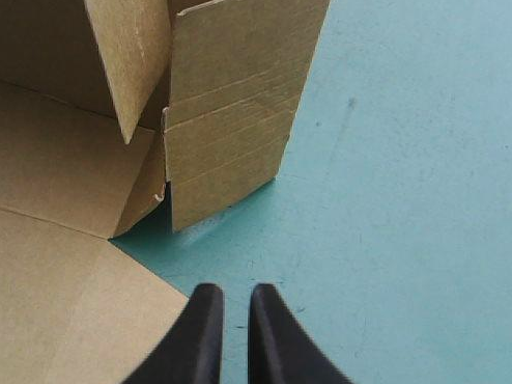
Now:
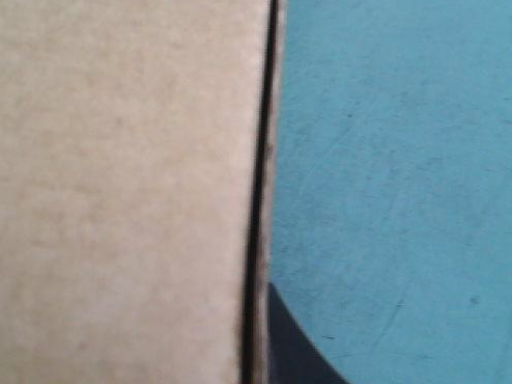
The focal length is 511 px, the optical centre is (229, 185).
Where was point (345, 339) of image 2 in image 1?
hidden
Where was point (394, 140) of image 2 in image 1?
hidden
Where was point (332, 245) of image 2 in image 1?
hidden
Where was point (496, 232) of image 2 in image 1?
[332, 90]
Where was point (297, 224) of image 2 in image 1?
hidden
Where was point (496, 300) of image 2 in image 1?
[331, 123]
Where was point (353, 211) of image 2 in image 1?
hidden
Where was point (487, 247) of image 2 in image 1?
[326, 97]
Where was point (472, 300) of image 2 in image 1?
[317, 124]
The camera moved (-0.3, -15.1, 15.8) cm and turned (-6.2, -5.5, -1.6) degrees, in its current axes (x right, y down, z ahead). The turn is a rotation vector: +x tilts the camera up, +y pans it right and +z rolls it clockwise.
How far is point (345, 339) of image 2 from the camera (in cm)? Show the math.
Same point in image 1: hidden, so can't triangulate
Depth ≈ 24.9 cm
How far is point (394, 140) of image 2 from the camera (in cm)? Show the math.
Same point in image 1: hidden, so can't triangulate
Depth ≈ 28.4 cm
